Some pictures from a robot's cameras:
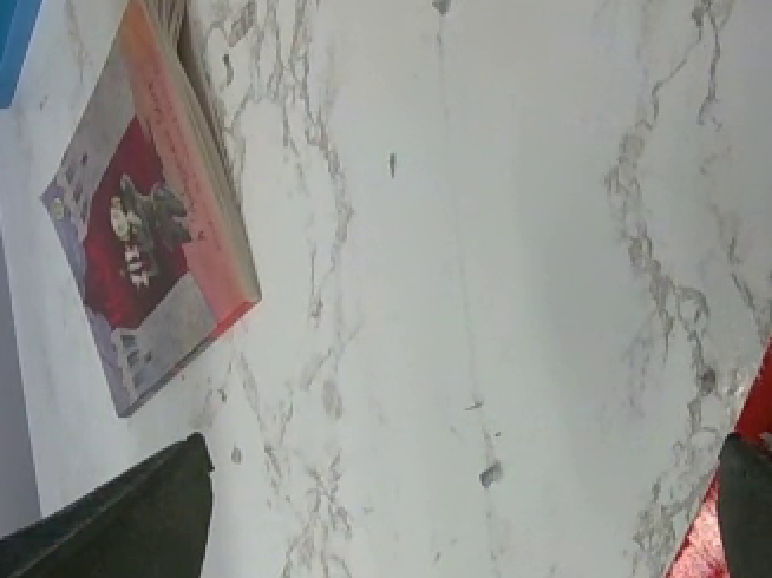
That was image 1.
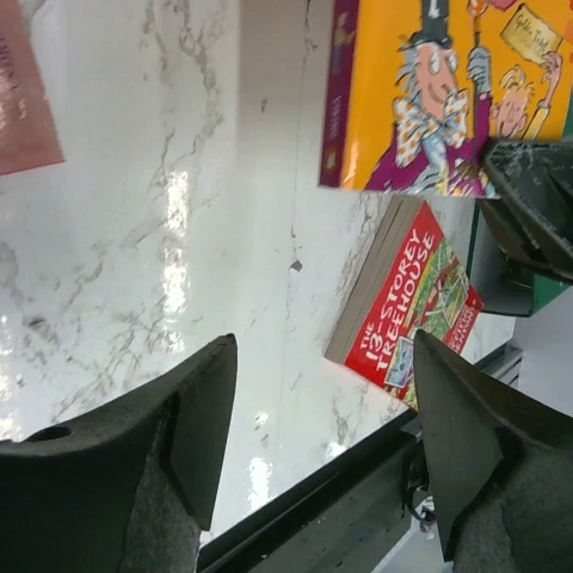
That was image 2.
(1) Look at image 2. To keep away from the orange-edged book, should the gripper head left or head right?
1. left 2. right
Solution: 1. left
